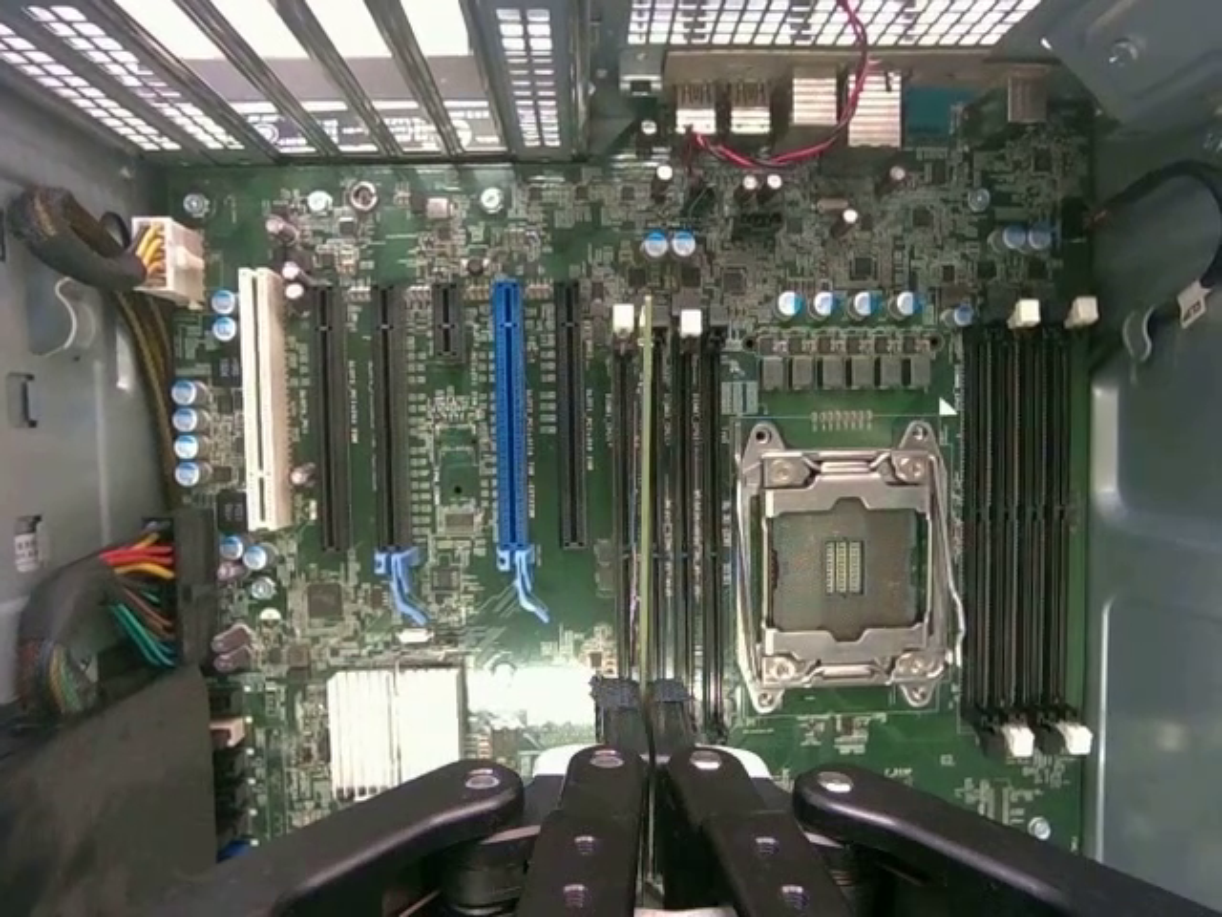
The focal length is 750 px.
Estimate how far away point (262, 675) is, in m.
0.262
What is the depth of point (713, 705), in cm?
26.6
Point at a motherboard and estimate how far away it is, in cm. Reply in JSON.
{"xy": [541, 430], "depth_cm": 26.2}
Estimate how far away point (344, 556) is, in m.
0.262
